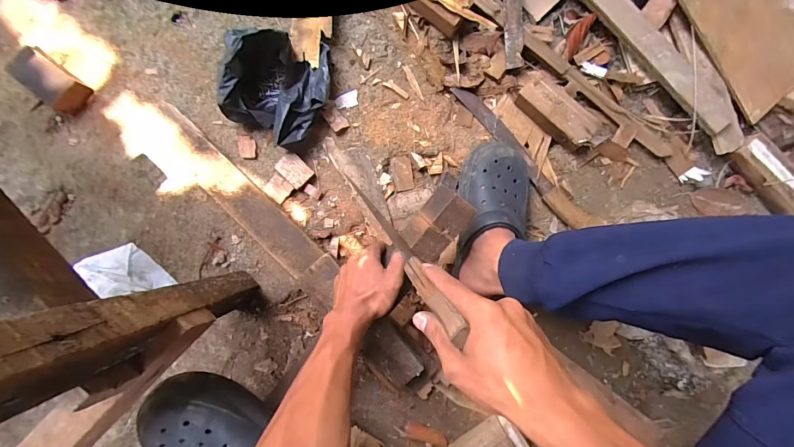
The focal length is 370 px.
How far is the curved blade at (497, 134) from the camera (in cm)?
65.8
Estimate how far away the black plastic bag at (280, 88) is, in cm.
59.7
